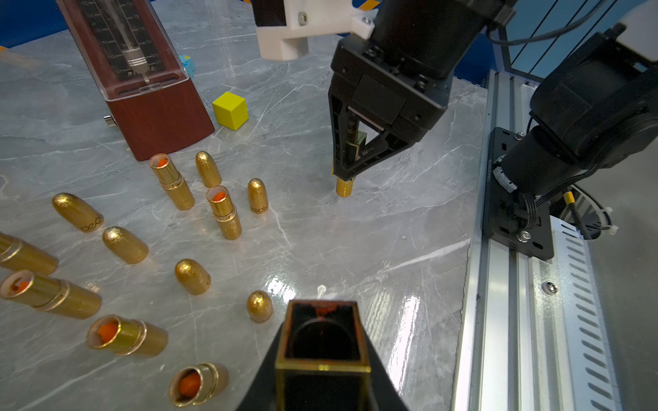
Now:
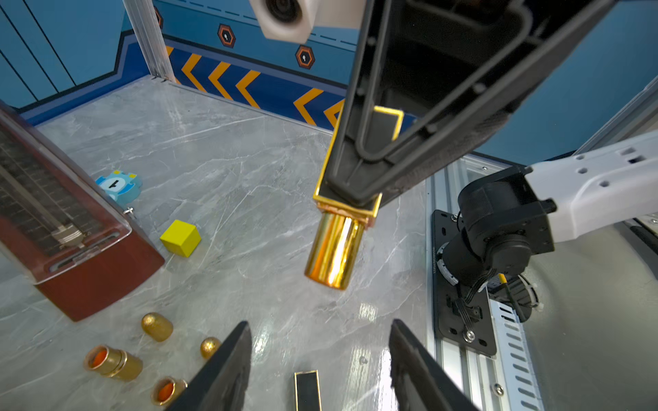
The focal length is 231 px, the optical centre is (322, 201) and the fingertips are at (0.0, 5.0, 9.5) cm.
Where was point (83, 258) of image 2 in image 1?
[147, 90]
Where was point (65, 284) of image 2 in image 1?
[131, 111]
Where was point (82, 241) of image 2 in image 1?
[147, 74]
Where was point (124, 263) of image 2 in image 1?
[181, 111]
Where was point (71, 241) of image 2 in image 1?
[138, 66]
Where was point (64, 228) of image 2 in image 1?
[132, 48]
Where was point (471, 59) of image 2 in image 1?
out of view
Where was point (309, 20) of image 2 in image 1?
out of view
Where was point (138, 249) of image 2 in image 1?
[193, 102]
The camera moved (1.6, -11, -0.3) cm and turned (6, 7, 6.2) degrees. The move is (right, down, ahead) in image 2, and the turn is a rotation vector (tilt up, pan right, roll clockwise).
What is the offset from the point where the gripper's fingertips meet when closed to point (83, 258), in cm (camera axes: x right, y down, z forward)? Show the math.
Match in image 1: (147, 90)
Lens distortion: small, but non-square pixels can throw off triangulation
Depth ≈ 21.8 cm
Right of the camera ≈ -22.6 cm
Down from the camera ≈ 5.1 cm
Offset = (right, down, depth) − fingertips = (-22.6, 5.1, 21.8) − (0.0, 5.0, 9.5) = (-22.6, 0.1, 12.3) cm
Between the fingers? no
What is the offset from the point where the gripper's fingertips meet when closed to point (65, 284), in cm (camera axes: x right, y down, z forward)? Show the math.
Match in image 1: (131, 111)
Lens distortion: small, but non-square pixels can throw off triangulation
Depth ≈ 21.4 cm
Right of the camera ≈ -23.9 cm
Down from the camera ≈ 7.3 cm
Offset = (right, down, depth) − fingertips = (-23.9, 7.3, 21.4) − (0.0, 5.0, 9.5) = (-23.9, 2.3, 11.9) cm
Between the fingers? no
